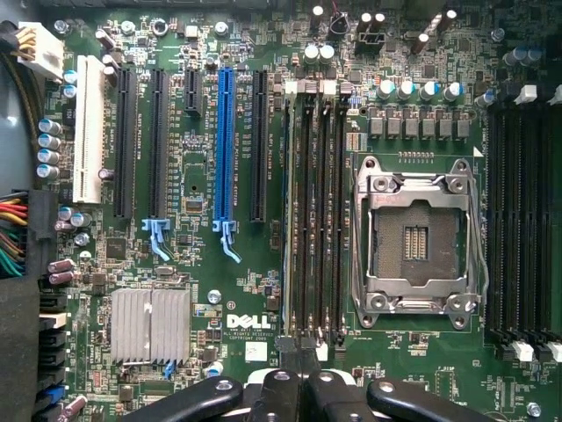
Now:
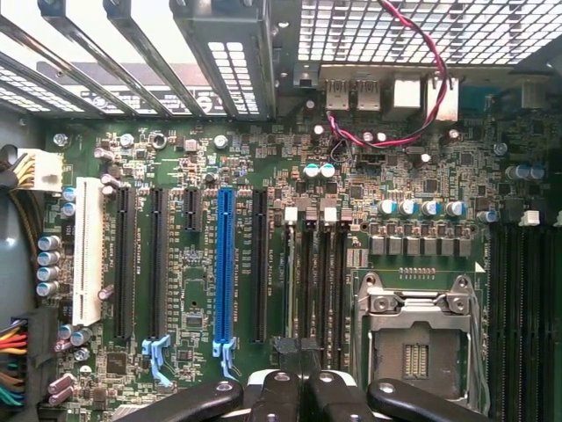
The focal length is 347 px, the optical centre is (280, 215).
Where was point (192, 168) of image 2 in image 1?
[193, 54]
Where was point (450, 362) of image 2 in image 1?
[450, 244]
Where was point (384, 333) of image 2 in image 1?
[383, 214]
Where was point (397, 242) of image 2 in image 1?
[396, 122]
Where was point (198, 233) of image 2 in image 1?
[198, 118]
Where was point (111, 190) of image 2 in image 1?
[113, 71]
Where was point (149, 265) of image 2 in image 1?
[150, 147]
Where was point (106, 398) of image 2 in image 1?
[106, 283]
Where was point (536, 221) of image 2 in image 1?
[534, 95]
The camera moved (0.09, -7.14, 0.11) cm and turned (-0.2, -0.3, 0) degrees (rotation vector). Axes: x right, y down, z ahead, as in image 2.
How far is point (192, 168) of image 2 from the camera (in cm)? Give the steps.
In image 1: (193, 54)
Lens distortion: small
With the camera's turn undone = (193, 54) rotated by (0.2, 0.3, 0) degrees = (195, 53)
Shift in y = 53 - 168 = -115 px
Pixels from centre = 53 - 215 = -162 px
Depth = (focal length · move down - pixels from centre · move ahead) / shift = (347 · (-7.14) - (-162) · 0.11) / (-115) = (-2477.58 - (-17.82)) / (-115) = -2459.76 / (-115) = 21.4 cm
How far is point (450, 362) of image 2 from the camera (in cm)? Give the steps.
In image 1: (450, 244)
Lens distortion: small
With the camera's turn undone = (450, 244) rotated by (0.2, 0.3, 0) degrees = (452, 243)
Shift in y = 243 - 362 = -119 px
Pixels from centre = 243 - 215 = 28 px
Depth = (focal length · move down - pixels from centre · move ahead) / shift = (347 · (-7.14) - 28 · 0.11) / (-119) = (-2477.58 - 3.08) / (-119) = -2480.66 / (-119) = 20.8 cm
